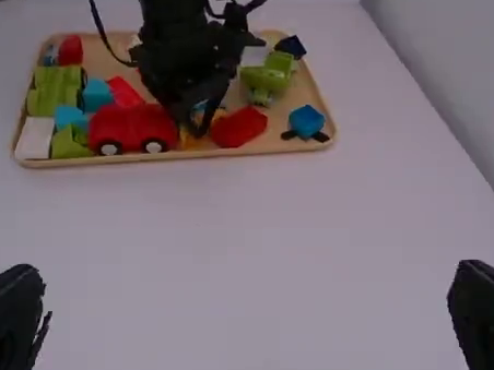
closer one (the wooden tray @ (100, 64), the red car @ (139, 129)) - the red car
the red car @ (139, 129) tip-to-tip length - 95mm
